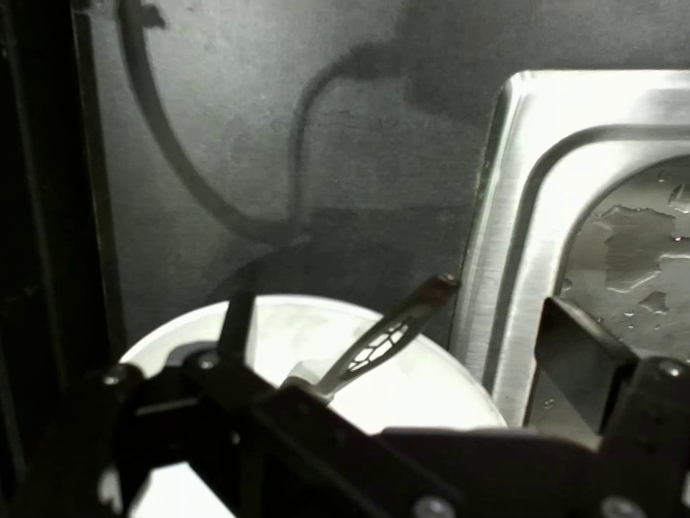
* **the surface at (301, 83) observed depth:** 22.8 cm
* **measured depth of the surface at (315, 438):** 8.4 cm
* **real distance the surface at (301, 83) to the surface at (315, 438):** 17.9 cm
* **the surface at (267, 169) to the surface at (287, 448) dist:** 17.7 cm
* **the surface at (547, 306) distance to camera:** 16.1 cm
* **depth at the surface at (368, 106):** 23.2 cm
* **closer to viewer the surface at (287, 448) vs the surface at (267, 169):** The surface at (287, 448)
